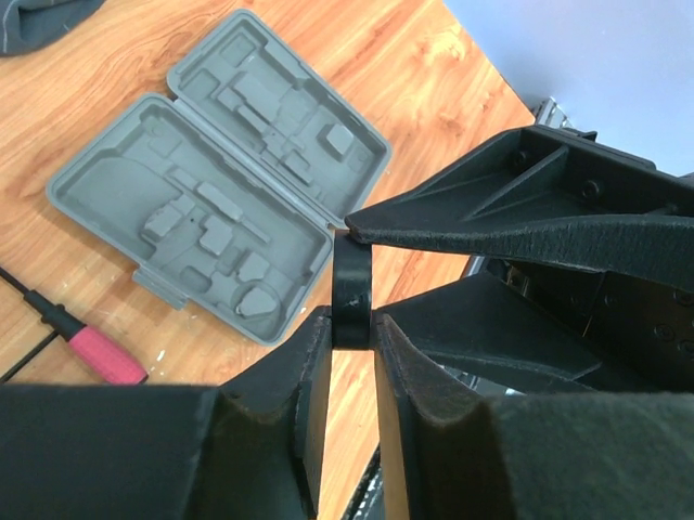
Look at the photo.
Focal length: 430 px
Which way should the camera turn, left or right, for the grey cloth at pixel column 33, row 24 to still be visible after whatever is at the centre of the current view has left the frame?
[A] left
[B] right
[A] left
Would pulling the grey cloth at pixel column 33, row 24 to the right bring it closer to the centre of the photo?
[A] no
[B] yes
[B] yes
Would someone who claims the grey moulded plastic case at pixel column 220, row 186 lies left of the image centre be mistaken?
[A] no
[B] yes
[A] no
